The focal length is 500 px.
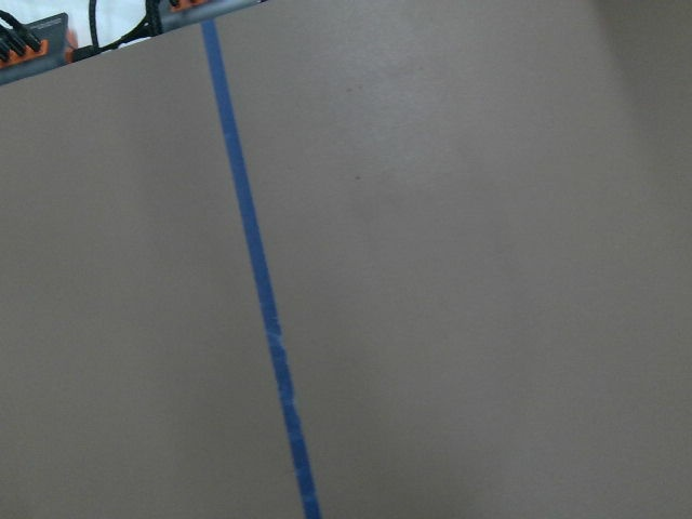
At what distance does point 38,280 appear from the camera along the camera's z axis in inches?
13.29

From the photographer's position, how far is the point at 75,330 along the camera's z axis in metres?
0.332

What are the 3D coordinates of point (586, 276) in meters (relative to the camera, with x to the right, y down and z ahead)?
(0.146, 0.011, 0.305)

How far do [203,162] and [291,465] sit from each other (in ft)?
0.669

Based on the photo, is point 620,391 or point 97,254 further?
point 97,254

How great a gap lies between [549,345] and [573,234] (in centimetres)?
7.0

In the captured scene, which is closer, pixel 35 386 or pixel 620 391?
pixel 620 391

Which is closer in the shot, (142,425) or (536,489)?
(536,489)

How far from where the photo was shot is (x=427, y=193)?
0.319 m

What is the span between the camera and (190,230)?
33.1 cm

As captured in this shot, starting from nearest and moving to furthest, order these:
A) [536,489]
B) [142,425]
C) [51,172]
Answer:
[536,489] < [142,425] < [51,172]

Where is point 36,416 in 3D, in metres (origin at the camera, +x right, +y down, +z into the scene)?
(-0.204, 0.104, 0.327)

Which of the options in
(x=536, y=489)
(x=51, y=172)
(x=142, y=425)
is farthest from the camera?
(x=51, y=172)

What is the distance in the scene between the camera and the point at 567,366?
301 mm

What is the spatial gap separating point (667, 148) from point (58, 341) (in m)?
0.409

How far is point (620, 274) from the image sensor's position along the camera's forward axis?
0.996 feet

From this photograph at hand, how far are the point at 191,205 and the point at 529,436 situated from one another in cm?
25.7

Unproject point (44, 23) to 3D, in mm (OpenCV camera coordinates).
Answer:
(-263, -204, 433)

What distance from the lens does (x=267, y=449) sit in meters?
0.313

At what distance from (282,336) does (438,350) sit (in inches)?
3.87

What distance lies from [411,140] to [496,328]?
13.1cm

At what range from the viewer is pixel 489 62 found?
1.062 feet

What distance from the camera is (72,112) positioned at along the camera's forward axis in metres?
0.347
